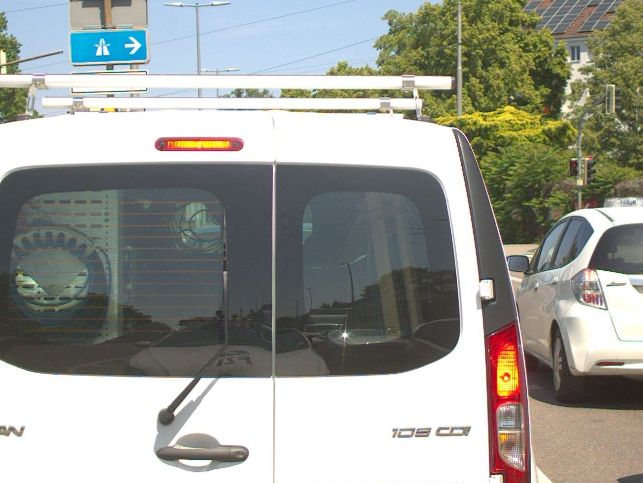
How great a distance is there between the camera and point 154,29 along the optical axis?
26404mm

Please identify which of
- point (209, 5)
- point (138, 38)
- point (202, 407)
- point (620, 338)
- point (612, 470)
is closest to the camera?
point (202, 407)

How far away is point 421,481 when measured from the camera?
4.45 metres

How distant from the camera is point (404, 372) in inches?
176

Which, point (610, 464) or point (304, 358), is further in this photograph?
point (610, 464)

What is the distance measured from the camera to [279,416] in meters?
4.41

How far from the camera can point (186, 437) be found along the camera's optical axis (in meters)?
4.41

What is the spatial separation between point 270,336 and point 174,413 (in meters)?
0.31

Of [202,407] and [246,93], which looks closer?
[202,407]

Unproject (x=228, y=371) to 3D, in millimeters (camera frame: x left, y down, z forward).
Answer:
(231, 321, 4297)

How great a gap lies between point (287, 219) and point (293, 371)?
396mm

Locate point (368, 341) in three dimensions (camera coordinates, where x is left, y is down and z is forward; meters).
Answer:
(-0.14, 0.29, 5.05)

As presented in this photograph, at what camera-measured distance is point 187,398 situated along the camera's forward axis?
4392mm

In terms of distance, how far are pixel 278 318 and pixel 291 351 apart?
0.32ft

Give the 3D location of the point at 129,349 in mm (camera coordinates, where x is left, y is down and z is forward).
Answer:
(537, 301, 4830)

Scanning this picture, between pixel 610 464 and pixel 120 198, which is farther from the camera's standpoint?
pixel 610 464

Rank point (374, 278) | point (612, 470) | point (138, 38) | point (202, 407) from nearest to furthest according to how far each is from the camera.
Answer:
point (202, 407)
point (374, 278)
point (612, 470)
point (138, 38)

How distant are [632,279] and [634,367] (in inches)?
25.4

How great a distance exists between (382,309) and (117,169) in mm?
927

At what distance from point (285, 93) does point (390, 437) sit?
0.97m

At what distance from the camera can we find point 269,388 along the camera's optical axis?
444 centimetres

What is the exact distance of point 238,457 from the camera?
14.4ft

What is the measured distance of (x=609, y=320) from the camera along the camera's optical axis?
1282 cm
